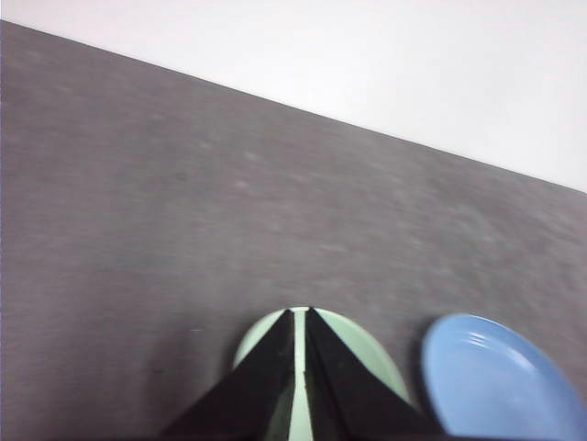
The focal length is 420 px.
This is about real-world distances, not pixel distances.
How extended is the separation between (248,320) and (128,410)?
0.125 m

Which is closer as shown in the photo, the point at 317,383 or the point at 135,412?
the point at 317,383

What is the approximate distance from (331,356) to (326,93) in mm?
718

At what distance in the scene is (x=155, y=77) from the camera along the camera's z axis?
0.647 metres

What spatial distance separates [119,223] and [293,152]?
0.307 m

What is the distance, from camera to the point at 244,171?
1.834 feet

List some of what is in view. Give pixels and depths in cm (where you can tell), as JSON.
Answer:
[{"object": "plate", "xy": [496, 376], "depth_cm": 45.2}, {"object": "bowl", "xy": [367, 354]}]

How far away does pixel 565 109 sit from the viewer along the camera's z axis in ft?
2.867

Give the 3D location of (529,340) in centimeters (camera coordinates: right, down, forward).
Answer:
(29.2, 15.2, 53.3)

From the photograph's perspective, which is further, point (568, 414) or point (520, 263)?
point (520, 263)

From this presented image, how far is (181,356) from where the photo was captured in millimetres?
337

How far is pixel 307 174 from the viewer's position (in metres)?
0.617

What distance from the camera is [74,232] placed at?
383mm

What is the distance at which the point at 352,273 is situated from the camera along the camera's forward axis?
0.493 m

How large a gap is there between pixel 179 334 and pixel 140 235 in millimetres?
116

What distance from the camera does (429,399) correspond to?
0.381 m

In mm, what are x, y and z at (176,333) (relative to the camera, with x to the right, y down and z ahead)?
(-104, 94, 351)

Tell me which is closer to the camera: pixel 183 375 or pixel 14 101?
pixel 183 375
